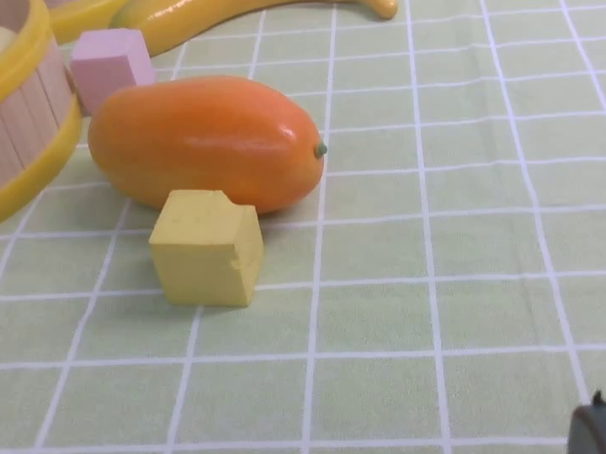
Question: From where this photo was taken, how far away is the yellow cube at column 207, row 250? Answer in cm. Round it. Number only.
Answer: 30

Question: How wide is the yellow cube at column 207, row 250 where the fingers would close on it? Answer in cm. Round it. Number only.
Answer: 5

